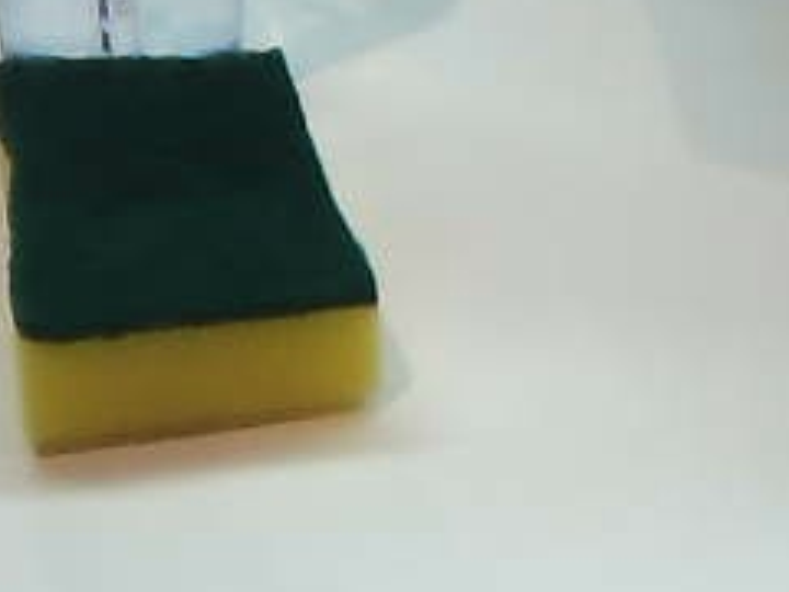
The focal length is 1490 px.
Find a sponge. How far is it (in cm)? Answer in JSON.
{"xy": [192, 294], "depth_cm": 29.2}
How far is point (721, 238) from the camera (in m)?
0.377
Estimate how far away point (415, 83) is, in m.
0.423
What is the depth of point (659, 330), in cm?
34.5
